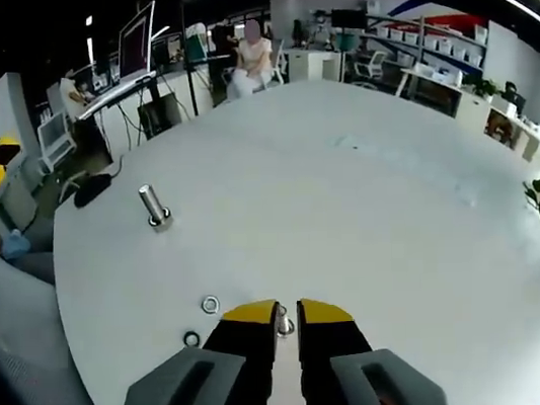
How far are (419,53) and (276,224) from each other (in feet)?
18.132

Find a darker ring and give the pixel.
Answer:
[191,339]

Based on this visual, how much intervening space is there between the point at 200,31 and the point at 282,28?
4.561m

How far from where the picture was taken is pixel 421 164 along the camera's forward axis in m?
0.342

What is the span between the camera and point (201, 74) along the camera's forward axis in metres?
1.815

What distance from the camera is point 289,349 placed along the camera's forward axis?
155 mm

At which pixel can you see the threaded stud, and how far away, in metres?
[153,207], 0.246 metres

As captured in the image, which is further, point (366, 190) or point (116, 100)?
point (116, 100)

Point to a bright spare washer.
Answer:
(210, 303)

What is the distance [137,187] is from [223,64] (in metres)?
2.580

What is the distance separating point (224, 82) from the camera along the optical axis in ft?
7.596

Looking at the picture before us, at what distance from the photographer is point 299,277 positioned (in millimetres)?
209

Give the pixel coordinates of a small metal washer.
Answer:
[286,322]

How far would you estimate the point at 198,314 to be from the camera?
0.185 m

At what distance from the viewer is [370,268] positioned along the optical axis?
0.205 metres

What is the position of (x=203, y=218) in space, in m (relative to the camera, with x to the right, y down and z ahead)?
(-0.091, 0.021, 0.282)

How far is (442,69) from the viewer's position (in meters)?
2.849

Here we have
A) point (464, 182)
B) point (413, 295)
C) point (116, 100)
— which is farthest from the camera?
point (116, 100)

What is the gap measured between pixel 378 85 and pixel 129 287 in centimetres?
503.8

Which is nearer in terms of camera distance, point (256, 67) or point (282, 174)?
point (282, 174)

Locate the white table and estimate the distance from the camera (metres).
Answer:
(366,197), 0.284 metres

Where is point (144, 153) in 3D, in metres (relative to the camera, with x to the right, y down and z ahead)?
(-0.318, -0.124, 0.463)

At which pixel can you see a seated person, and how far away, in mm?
(250, 58), 1849 mm
